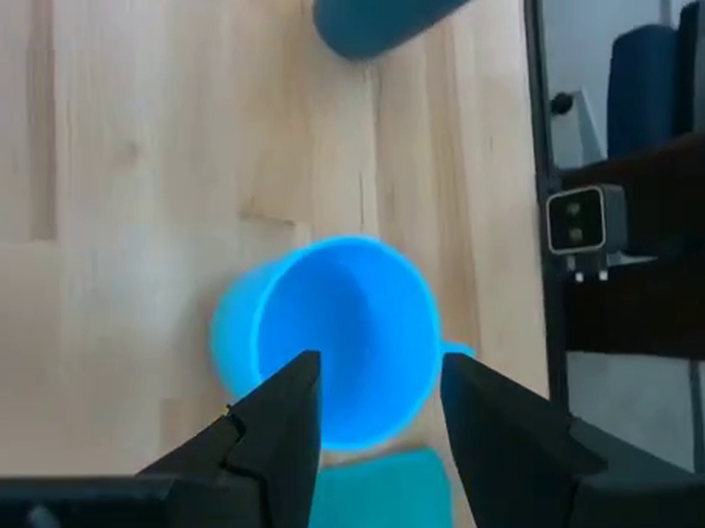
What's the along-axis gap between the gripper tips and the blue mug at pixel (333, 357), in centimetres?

14.3cm

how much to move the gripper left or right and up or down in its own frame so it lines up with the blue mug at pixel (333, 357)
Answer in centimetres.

left 1.3cm, down 7.2cm

